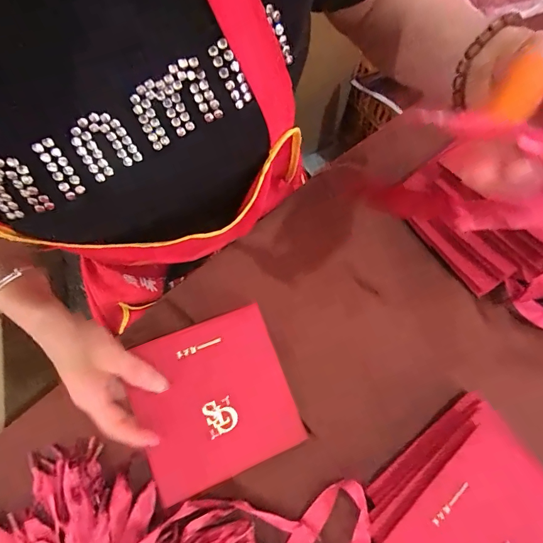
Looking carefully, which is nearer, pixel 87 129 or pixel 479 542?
pixel 87 129

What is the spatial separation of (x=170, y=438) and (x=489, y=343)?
1.061ft

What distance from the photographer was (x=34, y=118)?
0.618 ft

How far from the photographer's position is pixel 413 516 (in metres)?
0.300

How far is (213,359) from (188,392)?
0.038 meters

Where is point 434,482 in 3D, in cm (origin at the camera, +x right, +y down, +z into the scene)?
(13.5, 17.6, 30.7)

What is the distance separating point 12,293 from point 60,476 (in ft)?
0.565

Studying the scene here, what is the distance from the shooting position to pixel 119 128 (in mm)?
208

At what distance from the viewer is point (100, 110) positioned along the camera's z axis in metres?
0.201

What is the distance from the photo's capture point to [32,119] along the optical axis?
188 mm

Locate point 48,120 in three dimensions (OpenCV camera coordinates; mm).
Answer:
(-112, -75, 192)

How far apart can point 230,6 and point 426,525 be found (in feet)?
1.238

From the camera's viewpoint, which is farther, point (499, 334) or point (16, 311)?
point (499, 334)

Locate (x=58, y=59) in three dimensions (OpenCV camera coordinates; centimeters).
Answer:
(-10.3, -10.2, 18.6)

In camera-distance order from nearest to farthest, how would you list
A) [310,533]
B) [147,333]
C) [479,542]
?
1. [479,542]
2. [310,533]
3. [147,333]

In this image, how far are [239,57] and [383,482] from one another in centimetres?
35.2

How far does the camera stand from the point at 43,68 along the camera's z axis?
0.185 m

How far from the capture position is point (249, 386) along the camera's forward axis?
1.162 feet

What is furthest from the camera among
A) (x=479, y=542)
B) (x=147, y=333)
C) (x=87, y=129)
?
(x=147, y=333)

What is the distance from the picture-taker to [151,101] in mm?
208

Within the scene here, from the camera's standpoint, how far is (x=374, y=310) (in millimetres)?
395

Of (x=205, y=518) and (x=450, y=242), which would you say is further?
(x=450, y=242)
